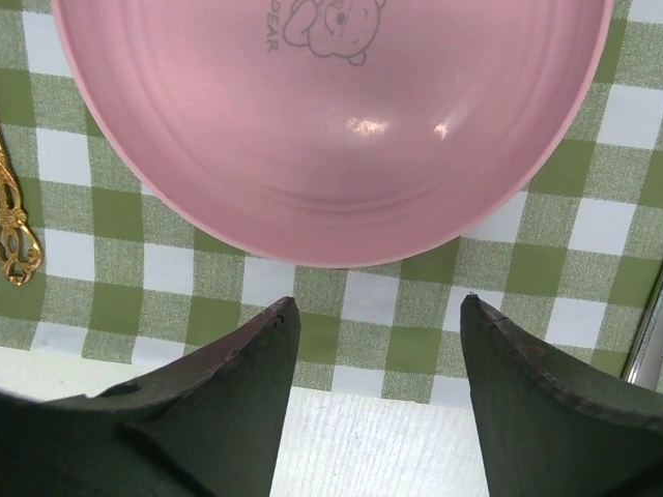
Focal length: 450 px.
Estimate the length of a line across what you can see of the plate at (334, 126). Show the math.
Physical size ≈ 17.4 cm
Edges: (104, 133), (565, 133)
Size in the image = 565 − 104 = 461 px
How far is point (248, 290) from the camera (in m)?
0.218
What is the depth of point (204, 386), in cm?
7.5
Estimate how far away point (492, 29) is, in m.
0.175
